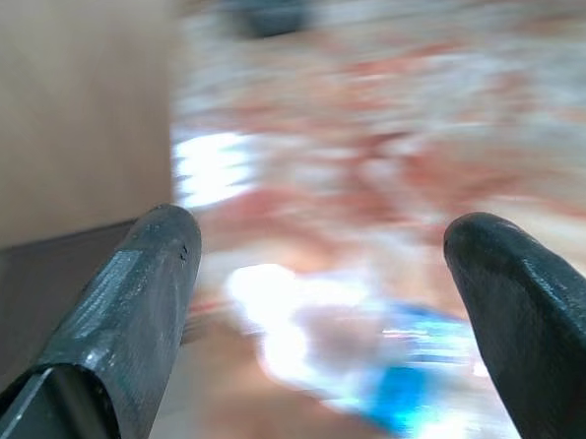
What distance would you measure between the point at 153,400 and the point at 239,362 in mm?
125

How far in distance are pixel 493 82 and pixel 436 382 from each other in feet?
0.98

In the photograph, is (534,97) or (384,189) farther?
(534,97)

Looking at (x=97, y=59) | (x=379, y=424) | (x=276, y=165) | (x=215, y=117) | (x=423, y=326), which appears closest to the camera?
(x=379, y=424)

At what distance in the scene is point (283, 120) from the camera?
337 mm

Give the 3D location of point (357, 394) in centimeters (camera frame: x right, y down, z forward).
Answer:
(2.7, 7.5, 17.1)

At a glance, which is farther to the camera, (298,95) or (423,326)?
(298,95)

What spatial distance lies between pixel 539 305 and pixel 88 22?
97.6 cm

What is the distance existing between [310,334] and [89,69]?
0.89m

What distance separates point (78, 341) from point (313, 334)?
0.15 m

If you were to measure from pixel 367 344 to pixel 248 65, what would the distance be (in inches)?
12.79

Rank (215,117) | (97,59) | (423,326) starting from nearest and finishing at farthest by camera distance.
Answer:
1. (423,326)
2. (215,117)
3. (97,59)

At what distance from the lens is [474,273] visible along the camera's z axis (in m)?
0.09

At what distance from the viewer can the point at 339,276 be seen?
222mm

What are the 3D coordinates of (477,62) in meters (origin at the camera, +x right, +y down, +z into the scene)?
(0.181, -0.155, 0.388)

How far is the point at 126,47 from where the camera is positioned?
85.1 cm

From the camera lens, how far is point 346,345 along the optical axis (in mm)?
190

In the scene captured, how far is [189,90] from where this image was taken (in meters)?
0.39

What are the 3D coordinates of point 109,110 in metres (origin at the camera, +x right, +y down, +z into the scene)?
(-0.424, -0.251, 0.918)

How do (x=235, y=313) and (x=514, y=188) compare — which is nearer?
(x=235, y=313)

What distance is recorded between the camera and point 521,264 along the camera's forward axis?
0.07m

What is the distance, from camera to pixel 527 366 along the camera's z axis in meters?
0.07

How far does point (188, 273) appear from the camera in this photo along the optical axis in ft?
0.30
